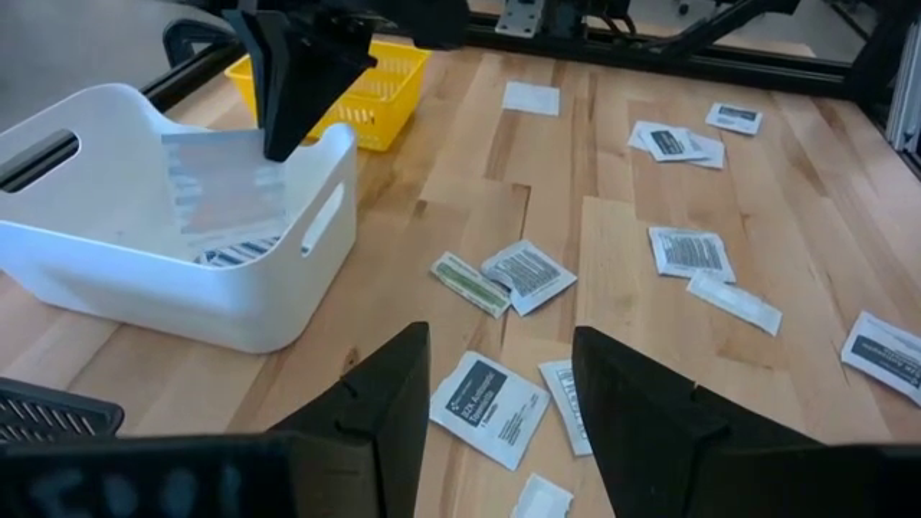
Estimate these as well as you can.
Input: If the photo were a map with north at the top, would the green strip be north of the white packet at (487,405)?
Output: yes
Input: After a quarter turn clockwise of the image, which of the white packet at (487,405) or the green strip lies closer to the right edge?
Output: the green strip
